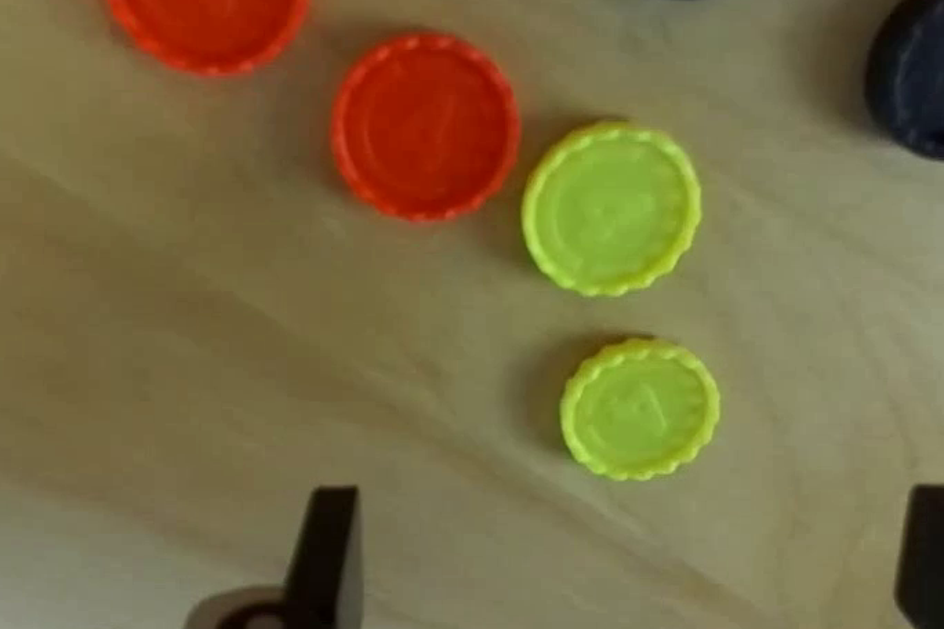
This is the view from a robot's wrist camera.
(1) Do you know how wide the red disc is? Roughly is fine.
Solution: It measures about 3 centimetres.
